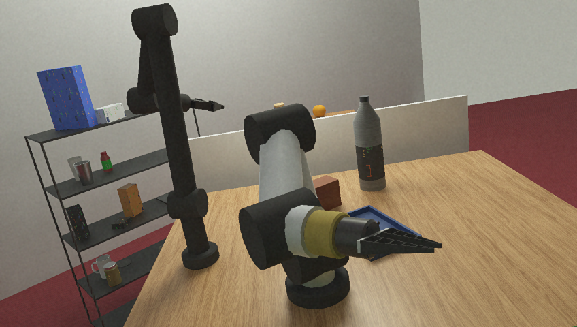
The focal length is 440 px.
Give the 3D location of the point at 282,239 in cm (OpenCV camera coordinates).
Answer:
(-1.0, 12.0, 69.2)

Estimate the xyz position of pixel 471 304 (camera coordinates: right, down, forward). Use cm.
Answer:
(35.9, 27.5, 86.0)

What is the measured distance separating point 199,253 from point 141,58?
1.694 ft

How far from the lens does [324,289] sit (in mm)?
920

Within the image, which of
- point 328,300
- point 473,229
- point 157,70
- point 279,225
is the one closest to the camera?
point 279,225

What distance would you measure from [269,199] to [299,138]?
20.2 centimetres

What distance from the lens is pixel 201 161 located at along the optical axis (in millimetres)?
1789

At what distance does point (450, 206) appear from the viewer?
4.161 feet

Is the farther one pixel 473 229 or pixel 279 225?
pixel 473 229

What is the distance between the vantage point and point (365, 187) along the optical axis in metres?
1.457

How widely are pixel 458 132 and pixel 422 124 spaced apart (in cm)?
15.3

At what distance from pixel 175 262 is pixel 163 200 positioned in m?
1.412

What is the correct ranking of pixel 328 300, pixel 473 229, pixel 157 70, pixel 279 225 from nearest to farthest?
1. pixel 279 225
2. pixel 328 300
3. pixel 157 70
4. pixel 473 229

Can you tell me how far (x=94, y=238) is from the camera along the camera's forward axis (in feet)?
7.240

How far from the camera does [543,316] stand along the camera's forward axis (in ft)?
2.623

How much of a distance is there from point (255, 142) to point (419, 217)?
0.577 metres

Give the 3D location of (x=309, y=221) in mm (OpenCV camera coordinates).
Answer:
(32, 89, 680)

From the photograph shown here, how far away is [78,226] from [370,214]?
159.6cm

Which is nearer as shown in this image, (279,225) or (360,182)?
(279,225)

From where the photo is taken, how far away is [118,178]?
2.184 m

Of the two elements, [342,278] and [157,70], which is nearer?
[342,278]

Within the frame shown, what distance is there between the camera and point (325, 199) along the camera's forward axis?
1.351m

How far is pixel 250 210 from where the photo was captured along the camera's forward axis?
0.706m
